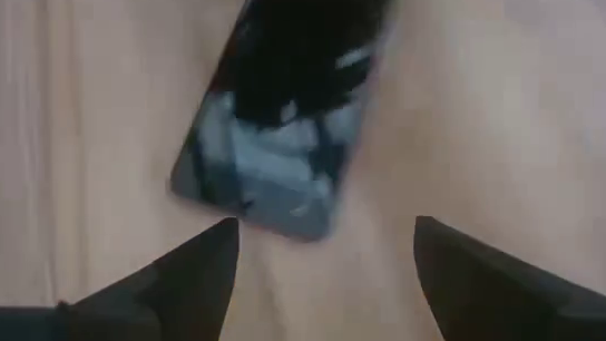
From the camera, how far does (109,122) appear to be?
0.152 metres

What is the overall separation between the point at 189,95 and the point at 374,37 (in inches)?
3.51

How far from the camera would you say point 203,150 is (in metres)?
0.149

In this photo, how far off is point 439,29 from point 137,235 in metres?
0.167

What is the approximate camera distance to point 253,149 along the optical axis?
0.149 meters

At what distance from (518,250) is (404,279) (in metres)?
0.051

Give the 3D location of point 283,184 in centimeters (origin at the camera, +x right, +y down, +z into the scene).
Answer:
(-0.8, 0.6, 14.7)

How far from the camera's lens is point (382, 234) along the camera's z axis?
0.150m

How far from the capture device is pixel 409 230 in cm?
15.1

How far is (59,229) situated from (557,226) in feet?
0.679

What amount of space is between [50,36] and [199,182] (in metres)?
0.100

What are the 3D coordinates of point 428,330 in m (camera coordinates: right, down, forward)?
(0.049, 0.062, 0.142)

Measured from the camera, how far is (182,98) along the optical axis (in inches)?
6.20

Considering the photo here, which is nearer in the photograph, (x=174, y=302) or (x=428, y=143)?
(x=174, y=302)

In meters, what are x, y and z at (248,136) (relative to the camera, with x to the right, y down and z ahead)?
(-0.023, -0.014, 0.151)

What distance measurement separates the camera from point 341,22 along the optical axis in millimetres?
168

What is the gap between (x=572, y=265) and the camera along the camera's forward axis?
15.4 centimetres

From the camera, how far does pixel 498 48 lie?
17.8 cm

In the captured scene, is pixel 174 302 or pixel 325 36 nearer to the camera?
pixel 174 302

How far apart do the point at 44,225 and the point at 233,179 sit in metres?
0.077
